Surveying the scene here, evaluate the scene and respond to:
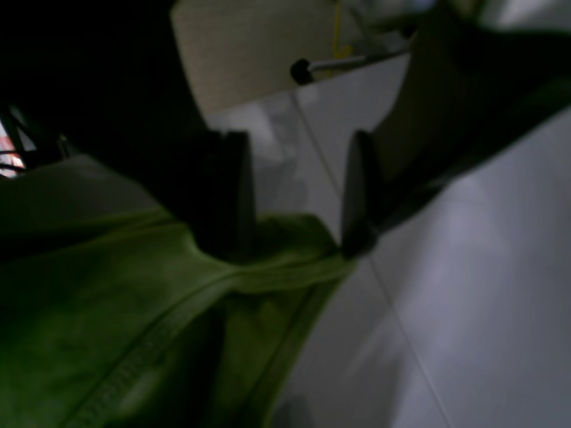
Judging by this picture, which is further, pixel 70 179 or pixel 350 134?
pixel 350 134

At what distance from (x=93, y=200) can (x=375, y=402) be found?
0.546 feet

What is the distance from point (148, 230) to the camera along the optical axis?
0.423ft

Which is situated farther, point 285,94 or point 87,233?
point 285,94

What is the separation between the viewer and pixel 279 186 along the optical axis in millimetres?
163

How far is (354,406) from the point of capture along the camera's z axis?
16.1 centimetres

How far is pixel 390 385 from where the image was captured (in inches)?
6.83

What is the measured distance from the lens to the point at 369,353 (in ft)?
0.560

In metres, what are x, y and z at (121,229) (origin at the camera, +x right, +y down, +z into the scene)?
(-0.065, 0.006, 0.126)

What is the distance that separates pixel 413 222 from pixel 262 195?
0.371ft

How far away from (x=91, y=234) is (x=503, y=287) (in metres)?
0.268

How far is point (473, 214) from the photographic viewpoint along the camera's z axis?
0.238 meters

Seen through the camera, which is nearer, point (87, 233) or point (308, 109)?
point (87, 233)

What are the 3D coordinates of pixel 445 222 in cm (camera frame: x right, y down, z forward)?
(11.6, 0.6, 22.1)

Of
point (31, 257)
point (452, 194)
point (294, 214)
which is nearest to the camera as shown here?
point (31, 257)

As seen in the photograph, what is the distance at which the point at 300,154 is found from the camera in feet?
0.570

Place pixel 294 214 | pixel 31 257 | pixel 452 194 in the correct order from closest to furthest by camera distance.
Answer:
pixel 31 257
pixel 294 214
pixel 452 194

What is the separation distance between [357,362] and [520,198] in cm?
21.9

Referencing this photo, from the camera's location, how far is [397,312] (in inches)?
7.31

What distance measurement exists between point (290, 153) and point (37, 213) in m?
0.111

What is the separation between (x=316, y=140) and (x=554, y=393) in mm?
271

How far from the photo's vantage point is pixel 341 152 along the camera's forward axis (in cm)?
18.8

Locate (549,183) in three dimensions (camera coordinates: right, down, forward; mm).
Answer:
(253, -29, 299)
